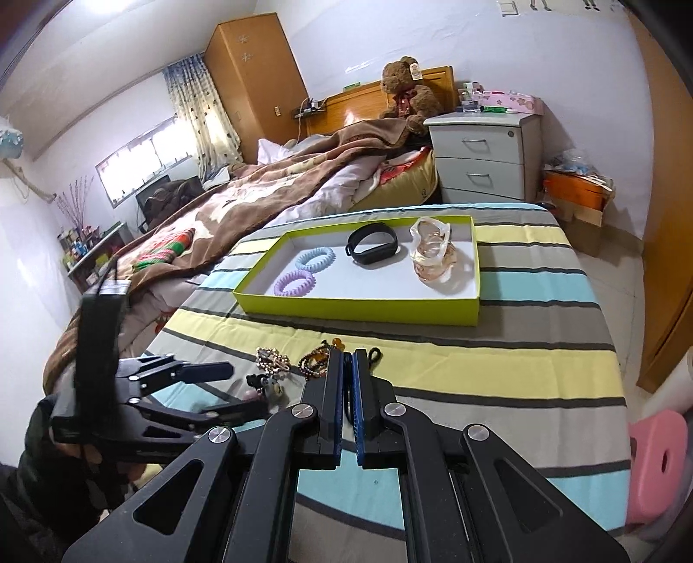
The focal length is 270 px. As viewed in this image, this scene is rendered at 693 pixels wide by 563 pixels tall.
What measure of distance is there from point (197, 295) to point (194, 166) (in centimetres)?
260.4

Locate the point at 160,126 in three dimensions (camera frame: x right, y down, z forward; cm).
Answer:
(-191.9, -170.7, 187.3)

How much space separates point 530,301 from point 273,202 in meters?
0.861

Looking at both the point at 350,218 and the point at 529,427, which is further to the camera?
the point at 350,218

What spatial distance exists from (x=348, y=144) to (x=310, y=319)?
3.286ft

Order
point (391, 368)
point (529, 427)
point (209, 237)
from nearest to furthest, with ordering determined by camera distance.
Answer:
point (529, 427), point (391, 368), point (209, 237)

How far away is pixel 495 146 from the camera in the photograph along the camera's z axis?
0.732m

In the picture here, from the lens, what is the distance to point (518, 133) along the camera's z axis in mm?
636

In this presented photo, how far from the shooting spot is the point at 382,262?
1.060 feet

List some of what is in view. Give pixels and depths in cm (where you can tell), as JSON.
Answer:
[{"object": "pink stool", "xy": [658, 468]}, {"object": "lime-green tray", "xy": [355, 314], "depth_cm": 25.3}]

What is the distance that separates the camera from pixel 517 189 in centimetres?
77.7

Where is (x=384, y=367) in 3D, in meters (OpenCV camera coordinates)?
(0.033, 0.063, 0.212)

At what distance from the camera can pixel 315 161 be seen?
1.162 m

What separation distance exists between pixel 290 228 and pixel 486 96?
1105 mm

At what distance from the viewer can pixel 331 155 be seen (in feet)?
3.577

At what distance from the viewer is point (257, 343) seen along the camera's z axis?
280 millimetres

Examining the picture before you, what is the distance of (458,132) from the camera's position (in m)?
0.807

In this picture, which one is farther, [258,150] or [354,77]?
[258,150]
